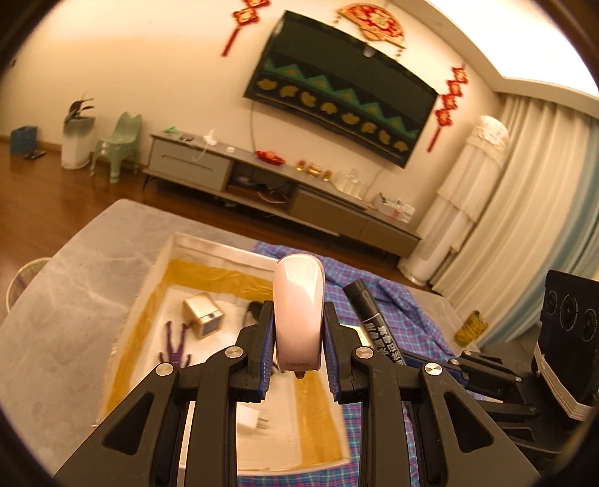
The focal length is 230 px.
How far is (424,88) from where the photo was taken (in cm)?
133.0

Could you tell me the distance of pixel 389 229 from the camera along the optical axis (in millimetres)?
1706

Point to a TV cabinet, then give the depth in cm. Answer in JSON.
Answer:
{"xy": [261, 180], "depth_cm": 176.0}

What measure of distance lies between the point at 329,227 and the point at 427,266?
3.356ft

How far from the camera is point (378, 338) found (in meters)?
0.116

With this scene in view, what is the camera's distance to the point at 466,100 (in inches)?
56.48

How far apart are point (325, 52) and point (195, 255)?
5.488ft

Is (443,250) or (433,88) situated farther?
(443,250)

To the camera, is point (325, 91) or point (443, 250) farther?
point (443, 250)

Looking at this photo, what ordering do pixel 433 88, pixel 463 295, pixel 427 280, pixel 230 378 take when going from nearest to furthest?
pixel 230 378
pixel 433 88
pixel 463 295
pixel 427 280

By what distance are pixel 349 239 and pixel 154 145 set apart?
1768mm

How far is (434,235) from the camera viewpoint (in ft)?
5.770

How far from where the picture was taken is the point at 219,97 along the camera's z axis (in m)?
1.393

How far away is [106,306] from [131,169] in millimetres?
1881

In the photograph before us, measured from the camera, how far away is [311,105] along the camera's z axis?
1415mm

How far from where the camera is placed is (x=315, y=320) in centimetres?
9.9

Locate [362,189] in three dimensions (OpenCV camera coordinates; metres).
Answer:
(0.541, -0.479, 1.790)

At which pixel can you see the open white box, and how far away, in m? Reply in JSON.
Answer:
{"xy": [164, 262], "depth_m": 0.291}

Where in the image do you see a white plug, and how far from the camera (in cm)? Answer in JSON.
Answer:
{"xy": [251, 417], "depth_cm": 22.6}

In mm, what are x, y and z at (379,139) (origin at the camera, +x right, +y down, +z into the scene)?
(651, -843, 1578)

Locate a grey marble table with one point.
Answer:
(67, 299)
